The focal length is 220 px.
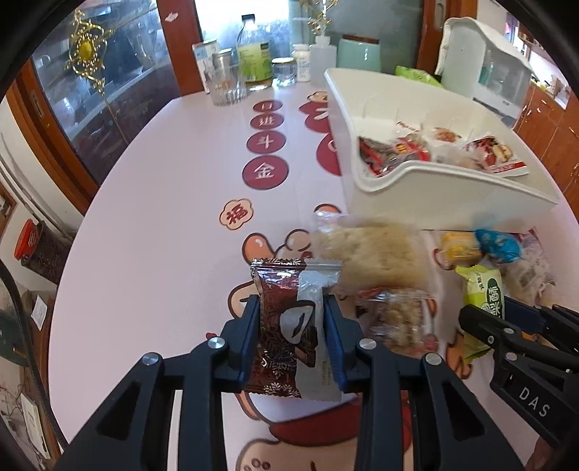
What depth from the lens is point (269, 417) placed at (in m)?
0.125

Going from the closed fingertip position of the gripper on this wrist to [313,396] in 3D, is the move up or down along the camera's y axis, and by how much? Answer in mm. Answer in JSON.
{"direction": "down", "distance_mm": 45}

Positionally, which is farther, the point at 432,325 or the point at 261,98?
the point at 261,98

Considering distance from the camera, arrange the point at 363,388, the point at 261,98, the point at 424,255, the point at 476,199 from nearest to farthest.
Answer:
1. the point at 363,388
2. the point at 476,199
3. the point at 424,255
4. the point at 261,98

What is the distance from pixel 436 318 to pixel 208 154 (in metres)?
0.333

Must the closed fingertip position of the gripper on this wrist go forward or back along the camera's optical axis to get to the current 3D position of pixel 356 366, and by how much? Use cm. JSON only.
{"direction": "back", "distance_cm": 6.1}

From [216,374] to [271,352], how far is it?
1.72 inches

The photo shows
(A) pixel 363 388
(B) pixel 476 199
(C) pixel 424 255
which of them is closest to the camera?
(A) pixel 363 388

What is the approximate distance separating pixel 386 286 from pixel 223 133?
1.040ft

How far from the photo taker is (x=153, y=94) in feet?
4.130

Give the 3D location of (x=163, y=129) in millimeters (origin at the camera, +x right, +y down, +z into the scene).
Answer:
(-255, -236, 357)

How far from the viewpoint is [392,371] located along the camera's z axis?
60 mm

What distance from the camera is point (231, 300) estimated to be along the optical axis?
0.174 meters

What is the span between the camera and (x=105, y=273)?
7.62 inches

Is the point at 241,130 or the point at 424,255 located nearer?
the point at 424,255

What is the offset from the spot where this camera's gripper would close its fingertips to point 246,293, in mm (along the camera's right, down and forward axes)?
(-33, 4, 46)

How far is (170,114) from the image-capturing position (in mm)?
400

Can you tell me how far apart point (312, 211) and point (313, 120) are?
7.70 inches

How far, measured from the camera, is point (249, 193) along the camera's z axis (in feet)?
0.769

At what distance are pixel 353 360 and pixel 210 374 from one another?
0.164 feet

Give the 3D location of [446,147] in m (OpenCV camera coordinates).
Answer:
(0.205, -0.127, 0.212)

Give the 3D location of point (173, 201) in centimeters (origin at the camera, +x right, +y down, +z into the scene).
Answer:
(-13.8, -5.3, 23.9)

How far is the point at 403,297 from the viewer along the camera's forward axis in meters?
0.131

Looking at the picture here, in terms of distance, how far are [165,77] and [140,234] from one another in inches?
80.64

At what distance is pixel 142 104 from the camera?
1.164 m

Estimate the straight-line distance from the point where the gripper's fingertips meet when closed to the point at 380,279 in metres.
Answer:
0.066

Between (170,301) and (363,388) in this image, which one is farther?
(170,301)
